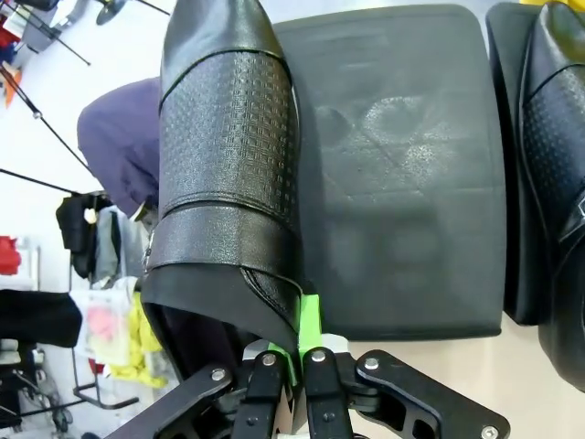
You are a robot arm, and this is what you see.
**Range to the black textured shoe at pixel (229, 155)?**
13.3 centimeters.

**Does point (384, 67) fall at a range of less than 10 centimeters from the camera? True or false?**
False.

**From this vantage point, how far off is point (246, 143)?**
13.5 centimeters.

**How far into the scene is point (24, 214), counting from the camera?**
192.2 centimeters.

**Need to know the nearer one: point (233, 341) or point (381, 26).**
Point (233, 341).

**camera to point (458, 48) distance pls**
19.4 centimeters.

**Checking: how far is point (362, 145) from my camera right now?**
22.4 centimeters.

